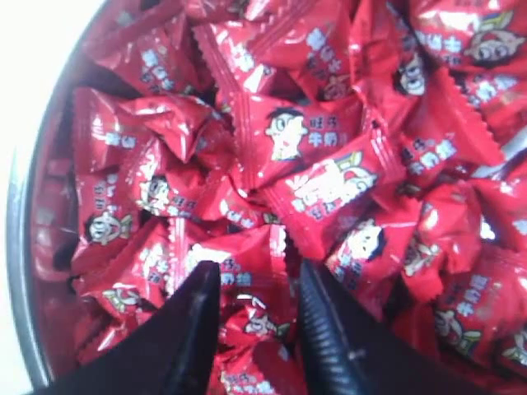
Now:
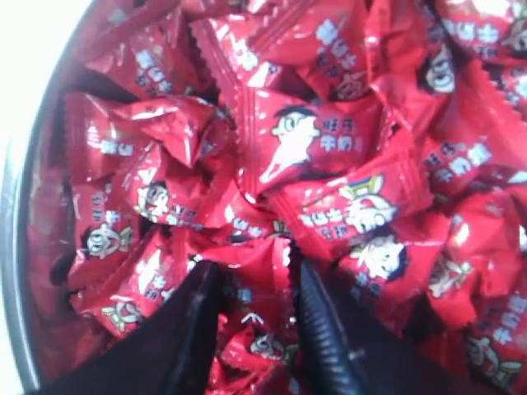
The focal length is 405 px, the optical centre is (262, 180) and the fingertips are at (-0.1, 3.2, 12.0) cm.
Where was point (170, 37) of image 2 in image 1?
[174, 39]
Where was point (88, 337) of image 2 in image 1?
[88, 318]
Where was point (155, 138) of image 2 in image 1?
[156, 132]
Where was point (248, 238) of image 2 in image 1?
[241, 229]
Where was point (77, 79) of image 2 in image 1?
[86, 74]
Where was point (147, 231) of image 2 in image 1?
[148, 220]
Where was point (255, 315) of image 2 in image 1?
[251, 296]
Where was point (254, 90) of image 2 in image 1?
[249, 96]
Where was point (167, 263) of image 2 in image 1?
[169, 250]
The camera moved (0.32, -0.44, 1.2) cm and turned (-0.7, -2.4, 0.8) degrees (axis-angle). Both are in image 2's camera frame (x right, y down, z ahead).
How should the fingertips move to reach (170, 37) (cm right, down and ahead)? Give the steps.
Match in image 1: (174, 39)
Lens distortion: small
With the camera's turn undone = (174, 39) rotated by (0.7, 2.4, -0.8) degrees = (189, 36)
Shift in x = 189 − 170 = 19 px
Pixels from centre = 189 − 262 = -73 px
Depth = (focal length × move right − pixels from centre × move ahead) / shift = (405 × 0.32 − (-73) × 1.2) / 19 = (129.6 − (-87.6)) / 19 = 217.2 / 19 = 11.4 cm
Right of the camera = (x − centre x) × depth / focal length = (170 − 262) × 11.4 / 405 = -2.6 cm
Down from the camera = (y − centre y) × depth / focal length = (37 − 180) × 11.4 / 405 = -4.0 cm
Offset = (right, down, depth) − fingertips = (-2.6, -4.0, 11.4) − (-0.1, 3.2, 12.0) = (-2.5, -7.2, -0.6) cm
Between the fingers? no
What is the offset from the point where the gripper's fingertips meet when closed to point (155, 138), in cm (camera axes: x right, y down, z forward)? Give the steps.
Match in image 1: (156, 132)
Lens distortion: small
With the camera's turn undone = (156, 132) rotated by (0.7, 2.4, -0.8) degrees = (173, 129)
Shift in x = 173 − 155 = 18 px
Pixels from centre = 173 − 262 = -89 px
Depth = (focal length × move right − pixels from centre × move ahead) / shift = (405 × 0.32 − (-89) × 1.2) / 18 = (129.6 − (-106.8)) / 18 = 236.4 / 18 = 13.1 cm
Right of the camera = (x − centre x) × depth / focal length = (155 − 262) × 13.1 / 405 = -3.5 cm
Down from the camera = (y − centre y) × depth / focal length = (138 − 180) × 13.1 / 405 = -1.4 cm
Offset = (right, down, depth) − fingertips = (-3.5, -1.4, 13.1) − (-0.1, 3.2, 12.0) = (-3.4, -4.6, 1.1) cm
Between the fingers? no
